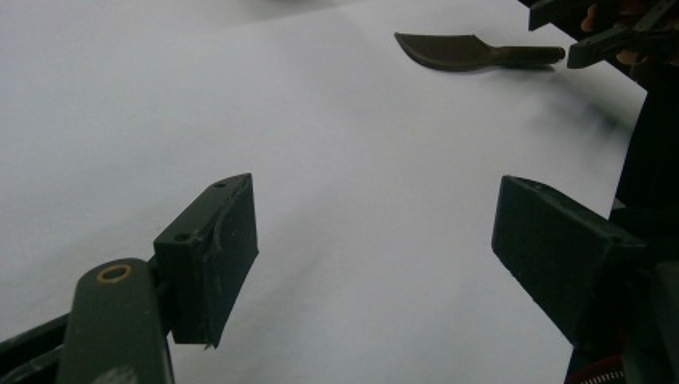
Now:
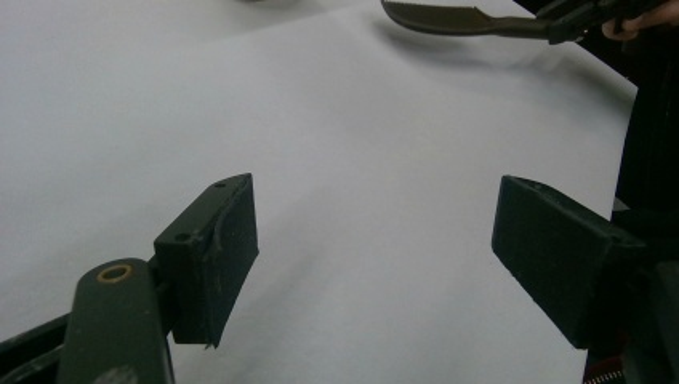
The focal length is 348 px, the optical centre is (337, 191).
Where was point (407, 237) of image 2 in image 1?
[401, 221]
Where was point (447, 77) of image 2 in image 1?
[452, 76]
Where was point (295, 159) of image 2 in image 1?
[297, 140]
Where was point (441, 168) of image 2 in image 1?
[439, 160]
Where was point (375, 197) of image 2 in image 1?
[372, 181]
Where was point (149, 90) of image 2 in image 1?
[162, 68]
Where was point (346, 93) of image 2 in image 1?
[351, 84]
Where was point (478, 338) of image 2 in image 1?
[465, 320]
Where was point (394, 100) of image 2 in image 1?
[398, 93]
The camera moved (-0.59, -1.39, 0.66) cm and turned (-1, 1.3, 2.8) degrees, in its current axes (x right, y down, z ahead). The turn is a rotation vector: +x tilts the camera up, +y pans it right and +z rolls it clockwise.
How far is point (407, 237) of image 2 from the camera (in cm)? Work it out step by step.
Same point in image 1: (401, 221)
Lens distortion: small
Without the rotation = (401, 221) rotated by (1, -1.3, -2.8) degrees = (394, 212)
Disparity in y = 212 - 237 = -25 px
Pixels from centre = 212 - 191 = 21 px
Depth = (focal length * move down - pixels from centre * move ahead) / disparity = (348 * (-1.39) - 21 * 0.66) / (-25) = (-483.72 - 13.86) / (-25) = -497.58 / (-25) = 19.9 cm
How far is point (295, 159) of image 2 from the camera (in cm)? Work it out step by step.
Same point in image 1: (297, 140)
Lens distortion: small
Without the rotation = (297, 140) rotated by (1, -1.3, -2.8) degrees = (286, 136)
Disparity in y = 136 - 159 = -23 px
Pixels from centre = 136 - 191 = -55 px
Depth = (focal length * move down - pixels from centre * move ahead) / disparity = (348 * (-1.39) - (-55) * 0.66) / (-23) = (-483.72 - (-36.3)) / (-23) = -447.42 / (-23) = 19.5 cm
